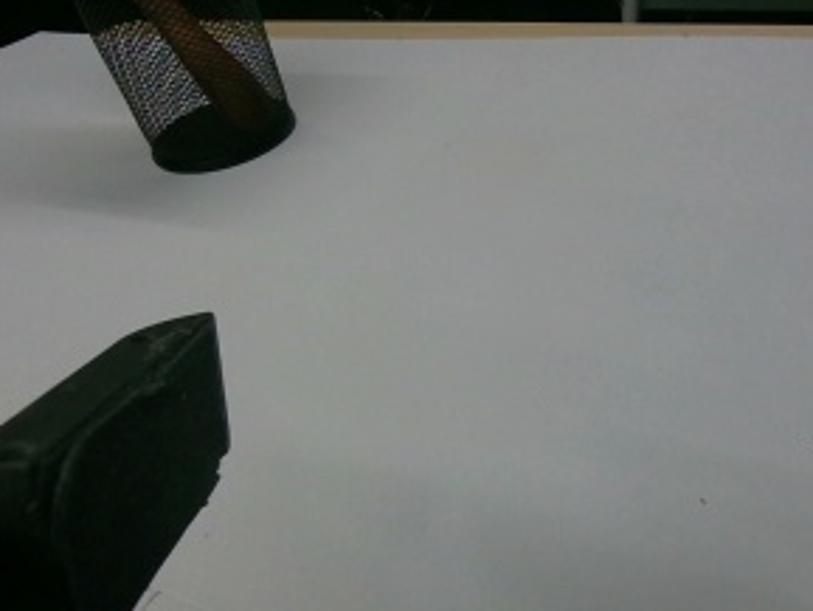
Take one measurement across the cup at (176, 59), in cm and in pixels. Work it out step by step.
Actual size: about 7.5 cm
Edge pixels: (117, 80), (263, 30)
Size in the image = sqrt((263 - 117)^2 + (80 - 30)^2) = 154 px
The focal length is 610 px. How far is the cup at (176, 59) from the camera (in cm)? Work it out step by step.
Distance = focal length * actual size / size in the image = 610 * 7.5 / 154 = 29.7 cm
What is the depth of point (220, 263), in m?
0.260
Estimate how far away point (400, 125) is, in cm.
33.8
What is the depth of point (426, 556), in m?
0.153
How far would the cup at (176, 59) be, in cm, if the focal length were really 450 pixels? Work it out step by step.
Distance = focal length * actual size / size in the image = 450 * 7.5 / 154 = 21.9 cm
